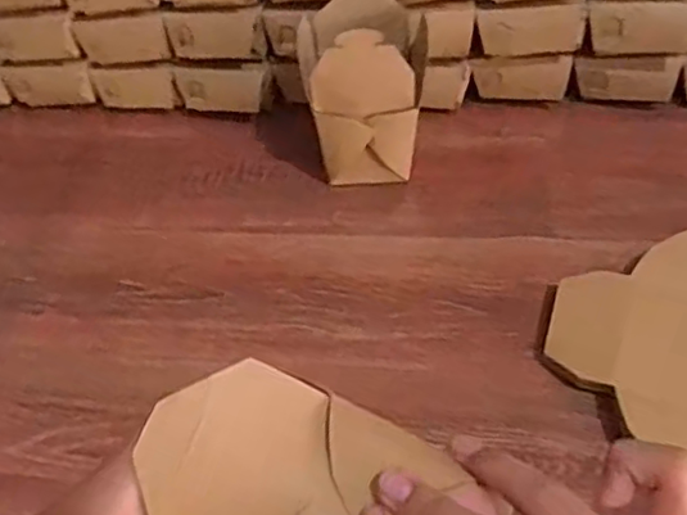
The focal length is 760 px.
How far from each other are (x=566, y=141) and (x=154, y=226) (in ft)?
1.194

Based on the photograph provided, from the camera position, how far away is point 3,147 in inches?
28.63

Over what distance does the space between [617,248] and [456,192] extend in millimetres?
134

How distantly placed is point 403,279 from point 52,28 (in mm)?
409

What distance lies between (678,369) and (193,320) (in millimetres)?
331

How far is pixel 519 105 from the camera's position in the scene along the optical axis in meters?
0.718

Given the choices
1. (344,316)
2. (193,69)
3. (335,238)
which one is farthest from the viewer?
(193,69)

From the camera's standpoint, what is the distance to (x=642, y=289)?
51.7 centimetres

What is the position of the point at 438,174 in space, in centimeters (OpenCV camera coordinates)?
(8.0, -7.1, 64.5)

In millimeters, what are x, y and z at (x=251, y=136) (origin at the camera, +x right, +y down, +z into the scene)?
(-89, -116, 719)

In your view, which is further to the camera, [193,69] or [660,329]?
[193,69]

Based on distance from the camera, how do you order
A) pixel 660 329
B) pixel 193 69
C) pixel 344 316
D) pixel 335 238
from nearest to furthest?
pixel 660 329, pixel 344 316, pixel 335 238, pixel 193 69

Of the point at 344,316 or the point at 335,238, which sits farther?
the point at 335,238

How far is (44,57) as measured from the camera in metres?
0.715

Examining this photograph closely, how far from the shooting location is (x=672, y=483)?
0.790 feet

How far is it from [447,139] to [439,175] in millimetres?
47

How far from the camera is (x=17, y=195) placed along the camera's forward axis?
2.216 feet

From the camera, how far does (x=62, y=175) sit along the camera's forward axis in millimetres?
698

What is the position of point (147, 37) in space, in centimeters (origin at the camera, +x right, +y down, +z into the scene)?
(-18.2, -20.3, 69.0)

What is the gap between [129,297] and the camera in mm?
578

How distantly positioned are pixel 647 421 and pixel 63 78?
596 mm

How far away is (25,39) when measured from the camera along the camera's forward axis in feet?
2.303
